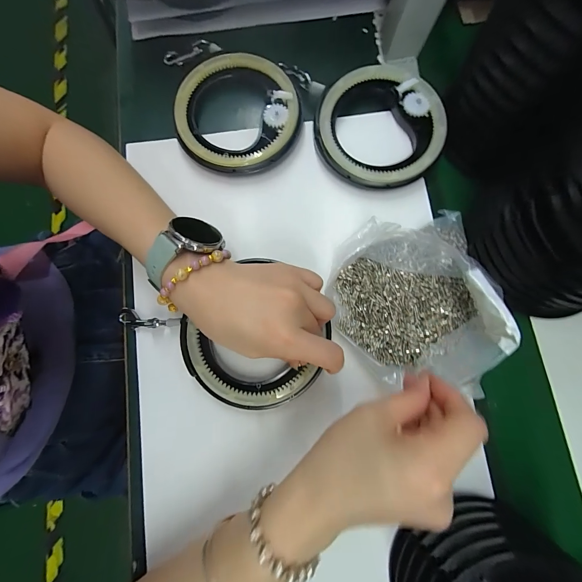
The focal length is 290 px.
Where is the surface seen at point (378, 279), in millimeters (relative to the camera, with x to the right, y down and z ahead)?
(81, -11, 277)

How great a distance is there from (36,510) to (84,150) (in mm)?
1286

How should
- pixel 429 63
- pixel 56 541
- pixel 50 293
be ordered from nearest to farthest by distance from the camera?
pixel 50 293
pixel 429 63
pixel 56 541

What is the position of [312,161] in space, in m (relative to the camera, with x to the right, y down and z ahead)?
(0.022, -0.135, 0.300)

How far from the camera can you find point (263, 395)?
26.3cm

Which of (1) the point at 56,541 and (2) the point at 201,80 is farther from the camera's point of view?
(1) the point at 56,541

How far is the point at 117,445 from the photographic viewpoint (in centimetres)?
37.6

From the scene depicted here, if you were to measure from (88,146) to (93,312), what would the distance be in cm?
20.7

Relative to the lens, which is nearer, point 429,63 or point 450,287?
point 450,287

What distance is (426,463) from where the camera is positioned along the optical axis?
160mm

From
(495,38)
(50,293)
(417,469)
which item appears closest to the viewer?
(417,469)

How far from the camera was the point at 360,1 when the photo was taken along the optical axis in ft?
1.045

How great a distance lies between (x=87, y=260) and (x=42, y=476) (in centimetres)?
25.7

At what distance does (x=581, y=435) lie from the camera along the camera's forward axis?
0.938 ft

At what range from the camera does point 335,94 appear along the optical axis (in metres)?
0.292

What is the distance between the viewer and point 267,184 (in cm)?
30.4

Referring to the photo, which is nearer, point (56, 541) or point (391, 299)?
point (391, 299)

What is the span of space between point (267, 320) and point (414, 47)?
33.2 cm

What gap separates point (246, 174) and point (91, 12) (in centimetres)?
173.3

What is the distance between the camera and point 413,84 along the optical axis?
291mm

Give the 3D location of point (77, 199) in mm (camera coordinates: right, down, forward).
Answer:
(-176, -76, 234)

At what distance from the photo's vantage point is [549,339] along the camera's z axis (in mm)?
299

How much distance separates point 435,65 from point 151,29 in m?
0.354
